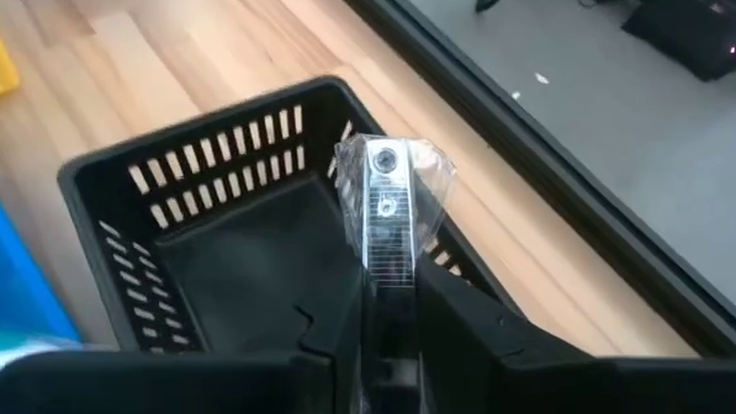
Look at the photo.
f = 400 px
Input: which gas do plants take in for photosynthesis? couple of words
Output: Carbon dioxide
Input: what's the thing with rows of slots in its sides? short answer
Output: a black plastic basket
Input: Is the black bin at (212,276) more than 0.3 m from where the picture was taken? (Y/N)
Output: N
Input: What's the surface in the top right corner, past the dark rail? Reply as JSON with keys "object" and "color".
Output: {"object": "floor", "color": "gray"}
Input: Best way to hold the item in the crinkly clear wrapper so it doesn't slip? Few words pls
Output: Grip the firm middle, not the loose film
